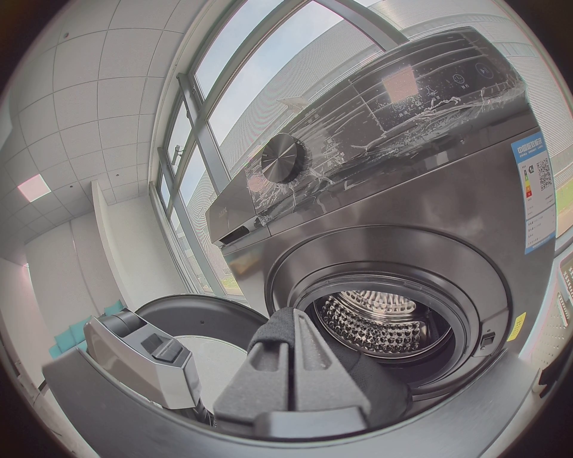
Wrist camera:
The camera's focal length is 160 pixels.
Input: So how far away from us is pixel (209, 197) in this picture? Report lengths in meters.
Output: 1.603 m
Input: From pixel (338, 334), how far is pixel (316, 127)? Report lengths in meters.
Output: 0.469 m
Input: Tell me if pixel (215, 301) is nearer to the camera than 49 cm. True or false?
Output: true
